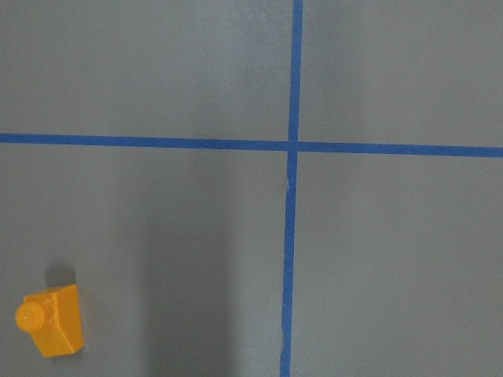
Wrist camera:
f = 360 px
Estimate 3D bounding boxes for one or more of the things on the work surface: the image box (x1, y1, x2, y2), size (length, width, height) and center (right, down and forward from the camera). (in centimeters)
- orange plastic block: [16, 284, 83, 357]; [6.4, 3.4, 5.0]; [-18.7, 12.7, 34.5] cm

